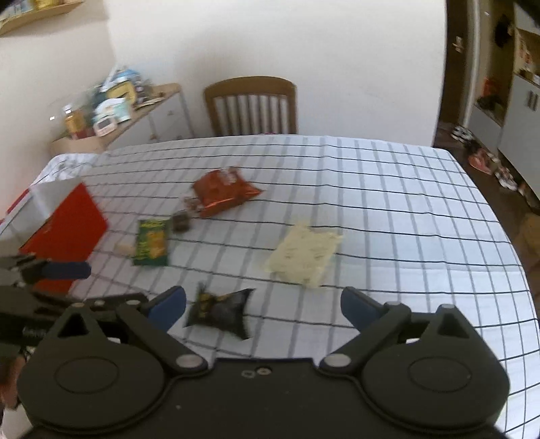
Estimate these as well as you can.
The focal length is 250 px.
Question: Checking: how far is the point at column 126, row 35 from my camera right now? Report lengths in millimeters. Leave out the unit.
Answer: 846

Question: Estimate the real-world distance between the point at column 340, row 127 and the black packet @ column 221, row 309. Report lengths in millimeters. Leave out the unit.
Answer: 1101

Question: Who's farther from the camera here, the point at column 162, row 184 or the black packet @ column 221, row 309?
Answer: point at column 162, row 184

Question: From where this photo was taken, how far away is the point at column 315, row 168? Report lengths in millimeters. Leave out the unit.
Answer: 445

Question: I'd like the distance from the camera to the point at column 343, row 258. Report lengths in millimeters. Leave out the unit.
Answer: 301

